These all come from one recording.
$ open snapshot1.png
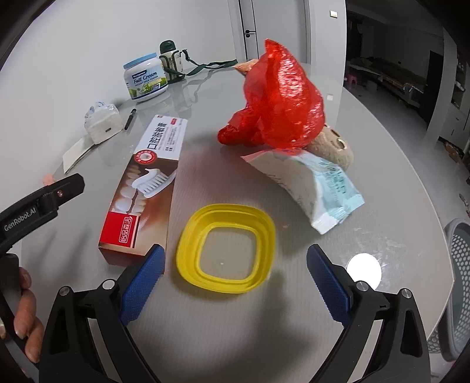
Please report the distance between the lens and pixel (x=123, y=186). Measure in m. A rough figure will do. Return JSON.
{"value_m": 0.14}
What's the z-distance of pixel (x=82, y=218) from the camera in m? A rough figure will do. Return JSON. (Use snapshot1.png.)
{"value_m": 0.19}
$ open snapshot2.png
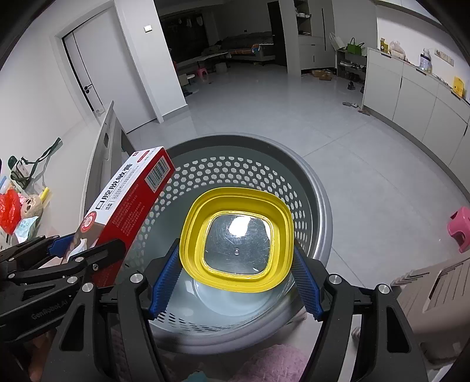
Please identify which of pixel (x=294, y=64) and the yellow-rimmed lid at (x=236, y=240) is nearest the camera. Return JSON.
{"value": "yellow-rimmed lid at (x=236, y=240)"}
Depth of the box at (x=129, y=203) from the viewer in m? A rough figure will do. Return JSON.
{"value_m": 0.14}
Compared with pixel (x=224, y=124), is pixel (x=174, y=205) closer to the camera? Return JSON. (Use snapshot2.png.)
{"value": true}
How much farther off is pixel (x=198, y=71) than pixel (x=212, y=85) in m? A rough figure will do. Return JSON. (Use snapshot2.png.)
{"value_m": 0.58}
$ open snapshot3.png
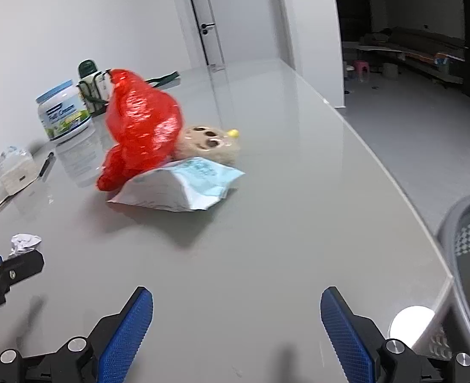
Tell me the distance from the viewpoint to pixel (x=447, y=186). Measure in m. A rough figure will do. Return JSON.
{"value_m": 1.25}
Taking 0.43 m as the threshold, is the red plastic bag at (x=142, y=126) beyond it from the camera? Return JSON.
{"value": false}
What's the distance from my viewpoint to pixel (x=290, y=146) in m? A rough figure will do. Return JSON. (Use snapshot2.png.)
{"value_m": 1.33}
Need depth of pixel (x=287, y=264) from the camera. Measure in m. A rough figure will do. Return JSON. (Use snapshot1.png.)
{"value_m": 0.13}
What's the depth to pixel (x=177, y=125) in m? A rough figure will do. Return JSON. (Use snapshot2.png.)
{"value_m": 1.92}
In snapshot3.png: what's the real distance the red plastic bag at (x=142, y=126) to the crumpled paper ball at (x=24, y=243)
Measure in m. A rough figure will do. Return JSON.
{"value_m": 0.20}
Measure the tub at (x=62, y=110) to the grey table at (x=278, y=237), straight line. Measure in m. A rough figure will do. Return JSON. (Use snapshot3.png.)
{"value_m": 0.69}
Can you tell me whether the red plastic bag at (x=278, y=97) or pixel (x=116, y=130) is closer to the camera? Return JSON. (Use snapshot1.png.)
{"value": "red plastic bag at (x=278, y=97)"}
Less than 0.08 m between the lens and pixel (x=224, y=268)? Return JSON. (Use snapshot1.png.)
{"value": false}
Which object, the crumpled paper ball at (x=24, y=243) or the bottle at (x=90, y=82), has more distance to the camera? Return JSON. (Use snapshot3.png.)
{"value": "bottle"}
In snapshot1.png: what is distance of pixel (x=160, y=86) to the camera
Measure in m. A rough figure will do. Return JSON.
{"value_m": 0.48}
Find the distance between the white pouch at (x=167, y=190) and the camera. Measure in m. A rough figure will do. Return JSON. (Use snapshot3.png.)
{"value_m": 0.22}
